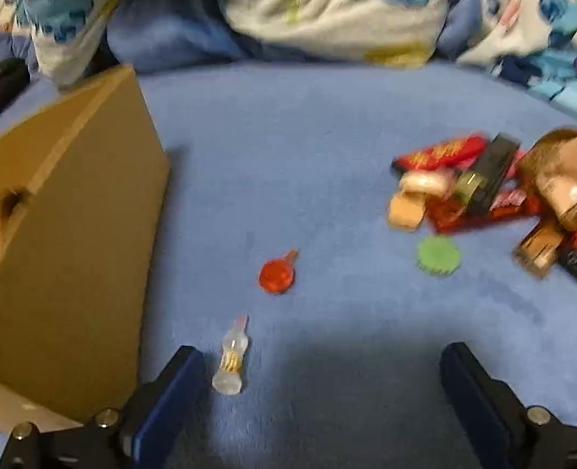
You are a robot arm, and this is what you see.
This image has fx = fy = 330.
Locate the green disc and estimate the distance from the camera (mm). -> (436, 254), 139 millimeters
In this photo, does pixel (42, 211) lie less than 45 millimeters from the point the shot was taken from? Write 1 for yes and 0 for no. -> 0
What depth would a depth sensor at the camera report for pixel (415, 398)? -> 101 millimeters
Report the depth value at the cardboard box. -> 101 millimeters
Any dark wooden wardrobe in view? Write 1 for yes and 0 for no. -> 0
